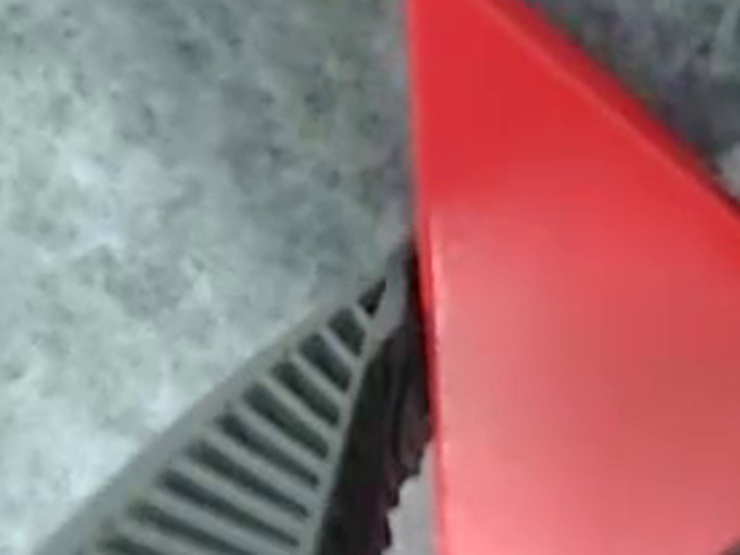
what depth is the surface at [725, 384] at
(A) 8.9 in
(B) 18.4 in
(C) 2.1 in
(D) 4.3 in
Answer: D
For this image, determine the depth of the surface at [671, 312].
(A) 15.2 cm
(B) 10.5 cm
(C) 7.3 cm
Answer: B
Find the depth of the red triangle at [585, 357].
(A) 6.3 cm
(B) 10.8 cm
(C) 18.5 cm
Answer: B
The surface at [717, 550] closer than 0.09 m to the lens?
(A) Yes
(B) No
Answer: B
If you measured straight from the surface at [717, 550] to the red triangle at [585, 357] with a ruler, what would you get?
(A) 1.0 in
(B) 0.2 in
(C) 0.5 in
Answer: A
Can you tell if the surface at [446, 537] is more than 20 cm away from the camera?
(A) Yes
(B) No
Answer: B
